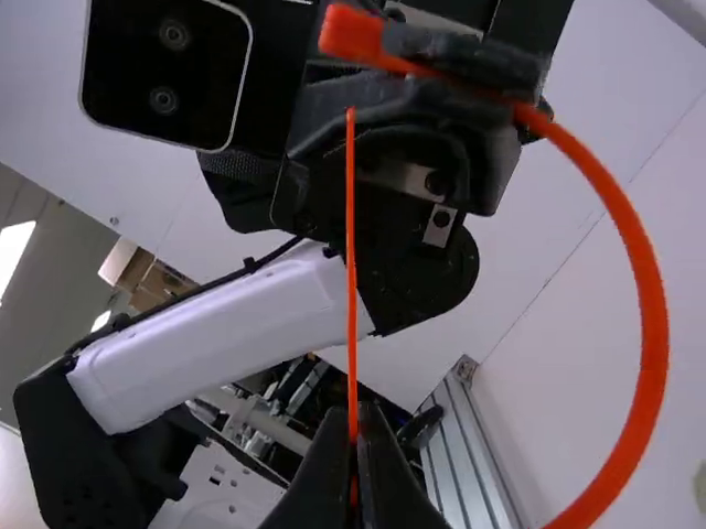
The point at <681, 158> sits 631 mm from the camera.
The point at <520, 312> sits 771 mm from the camera.
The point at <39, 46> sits 669 mm from the camera.
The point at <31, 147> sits 714 mm from the camera.
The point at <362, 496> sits 60 mm from the camera.
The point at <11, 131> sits 708 mm from the camera.
